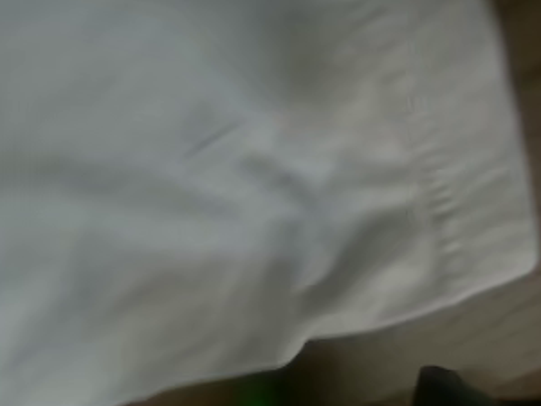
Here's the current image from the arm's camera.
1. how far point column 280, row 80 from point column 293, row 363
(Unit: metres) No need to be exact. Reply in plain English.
Taking depth into account, point column 280, row 80 and point column 293, row 363 are 0.09 m apart.
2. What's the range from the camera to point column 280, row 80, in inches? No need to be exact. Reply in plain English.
The z-distance from the camera to point column 280, row 80 is 5 in.
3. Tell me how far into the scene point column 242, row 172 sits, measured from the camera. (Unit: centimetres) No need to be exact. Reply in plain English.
Relative to the camera, point column 242, row 172 sits at a depth of 13 cm.
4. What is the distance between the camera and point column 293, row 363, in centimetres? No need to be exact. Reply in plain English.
Measured from the camera, point column 293, row 363 is 17 cm away.
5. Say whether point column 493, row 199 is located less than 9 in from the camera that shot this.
yes
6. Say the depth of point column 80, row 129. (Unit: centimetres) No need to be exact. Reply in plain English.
In this image, the depth of point column 80, row 129 is roughly 12 cm.
